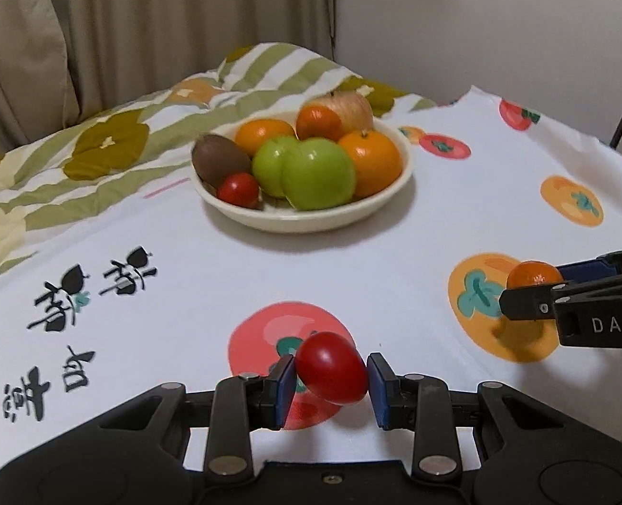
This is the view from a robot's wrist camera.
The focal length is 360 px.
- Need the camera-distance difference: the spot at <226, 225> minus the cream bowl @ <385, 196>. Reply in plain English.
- It's 39 mm deeper.
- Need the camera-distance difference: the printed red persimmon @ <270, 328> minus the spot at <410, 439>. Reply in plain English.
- It's 57 mm deeper.
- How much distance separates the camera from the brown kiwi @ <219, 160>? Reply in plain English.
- I'd estimate 281 mm.
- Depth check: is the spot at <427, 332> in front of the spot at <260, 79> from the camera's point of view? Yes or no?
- Yes
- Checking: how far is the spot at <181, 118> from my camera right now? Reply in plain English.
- Roughly 780 mm.
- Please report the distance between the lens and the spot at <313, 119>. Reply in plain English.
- Around 280 mm.
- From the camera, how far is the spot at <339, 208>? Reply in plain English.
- 246 mm, roughly.
